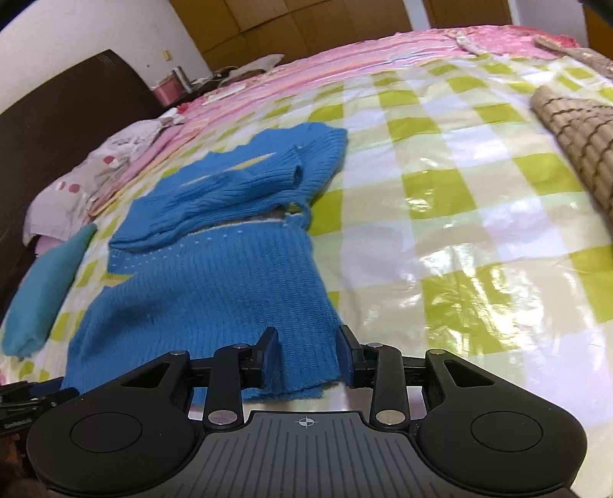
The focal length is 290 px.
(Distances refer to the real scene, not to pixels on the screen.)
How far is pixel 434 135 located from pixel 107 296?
1.188 ft

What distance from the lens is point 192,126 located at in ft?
2.776

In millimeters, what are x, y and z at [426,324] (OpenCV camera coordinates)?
(67, 33, 150)

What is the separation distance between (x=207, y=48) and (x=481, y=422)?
263.0 centimetres

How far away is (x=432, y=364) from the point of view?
78 mm

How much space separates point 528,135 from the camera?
20.2 cm

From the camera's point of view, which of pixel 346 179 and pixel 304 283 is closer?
pixel 304 283

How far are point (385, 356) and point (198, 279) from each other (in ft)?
0.506

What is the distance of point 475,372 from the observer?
7.0 cm

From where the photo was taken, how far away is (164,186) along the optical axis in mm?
422

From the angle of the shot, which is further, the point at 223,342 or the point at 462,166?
the point at 462,166

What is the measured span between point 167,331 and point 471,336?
210 mm

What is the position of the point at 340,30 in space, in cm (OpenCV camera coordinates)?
(24.3, -173.5, 157.1)

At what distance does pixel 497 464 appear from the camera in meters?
0.036

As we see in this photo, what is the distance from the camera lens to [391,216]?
0.211 meters

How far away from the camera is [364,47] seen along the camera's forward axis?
2.549 ft

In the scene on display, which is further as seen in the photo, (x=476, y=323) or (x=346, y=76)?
(x=346, y=76)

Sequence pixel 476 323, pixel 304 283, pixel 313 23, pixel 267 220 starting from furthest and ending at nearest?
pixel 313 23
pixel 267 220
pixel 304 283
pixel 476 323

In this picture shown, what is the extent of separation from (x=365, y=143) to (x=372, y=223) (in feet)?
0.420

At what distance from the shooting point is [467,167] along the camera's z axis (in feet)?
0.695

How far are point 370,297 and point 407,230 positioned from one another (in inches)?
2.37

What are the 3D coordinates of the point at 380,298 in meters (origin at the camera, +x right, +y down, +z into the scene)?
(0.045, 0.020, 0.172)

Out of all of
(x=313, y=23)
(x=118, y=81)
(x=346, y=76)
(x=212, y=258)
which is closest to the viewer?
(x=212, y=258)
